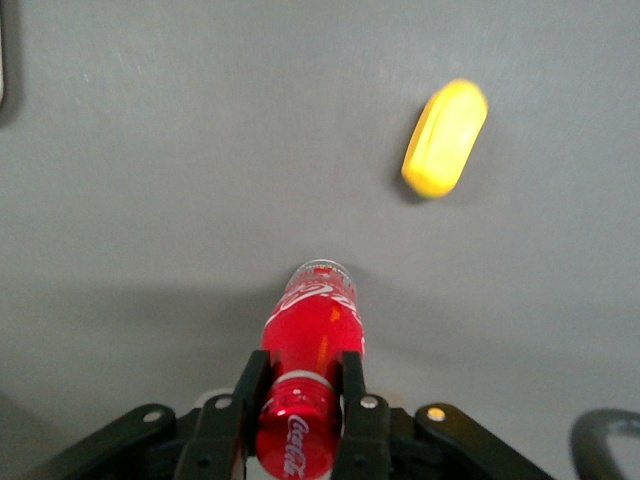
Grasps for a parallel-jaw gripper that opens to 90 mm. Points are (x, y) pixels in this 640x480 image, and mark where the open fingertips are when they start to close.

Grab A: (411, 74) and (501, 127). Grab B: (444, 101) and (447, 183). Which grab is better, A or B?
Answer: A

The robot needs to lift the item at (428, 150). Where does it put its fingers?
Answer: [[399, 126], [470, 158]]

